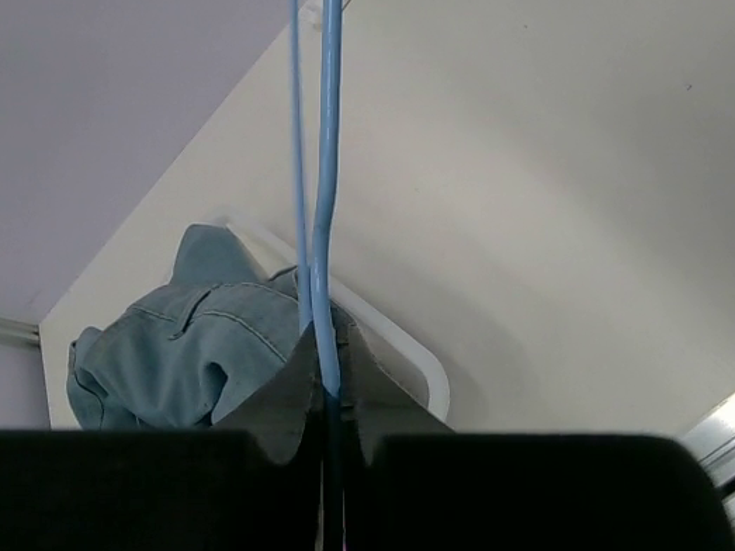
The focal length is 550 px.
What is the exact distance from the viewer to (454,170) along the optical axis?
0.541 metres

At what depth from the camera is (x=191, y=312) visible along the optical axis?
1.402ft

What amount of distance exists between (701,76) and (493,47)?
0.199 meters

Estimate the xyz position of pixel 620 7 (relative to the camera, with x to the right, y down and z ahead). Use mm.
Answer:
(228, -241, 495)

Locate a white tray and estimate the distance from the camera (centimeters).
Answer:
(434, 381), 36.9 centimeters

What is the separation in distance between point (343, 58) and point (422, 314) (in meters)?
0.366

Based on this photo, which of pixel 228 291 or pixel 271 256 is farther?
pixel 271 256

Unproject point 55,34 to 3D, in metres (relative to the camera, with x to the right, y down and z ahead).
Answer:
(-0.383, -0.296, 0.646)

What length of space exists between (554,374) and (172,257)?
0.550 meters

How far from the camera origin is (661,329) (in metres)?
0.399

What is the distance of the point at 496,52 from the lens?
1.827ft

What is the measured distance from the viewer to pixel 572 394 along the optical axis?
0.418 meters

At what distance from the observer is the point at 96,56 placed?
68.6 centimetres

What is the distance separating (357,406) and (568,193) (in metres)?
0.426

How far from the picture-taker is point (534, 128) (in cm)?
50.6

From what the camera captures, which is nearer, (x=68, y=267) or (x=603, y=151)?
(x=603, y=151)

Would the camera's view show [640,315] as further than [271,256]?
No

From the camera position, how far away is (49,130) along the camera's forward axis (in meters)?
0.719

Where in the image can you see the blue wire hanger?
(332,137)
